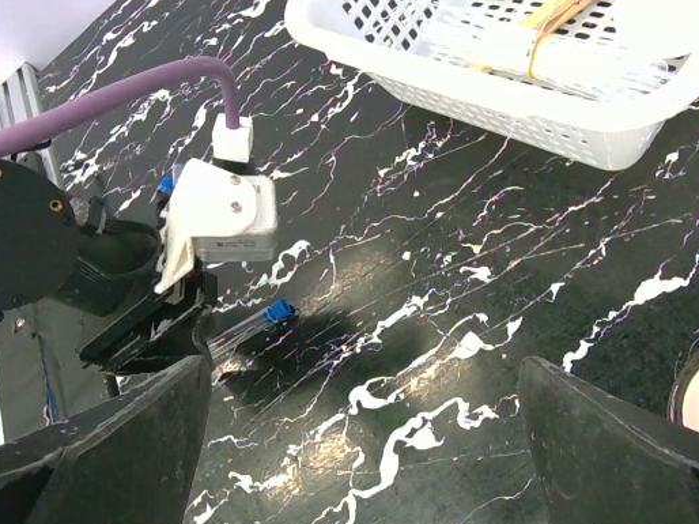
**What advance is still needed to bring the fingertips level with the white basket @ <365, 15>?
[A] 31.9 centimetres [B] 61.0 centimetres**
[A]

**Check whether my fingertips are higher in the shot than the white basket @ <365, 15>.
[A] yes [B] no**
[B]

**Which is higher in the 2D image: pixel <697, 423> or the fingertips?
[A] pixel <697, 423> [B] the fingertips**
[B]

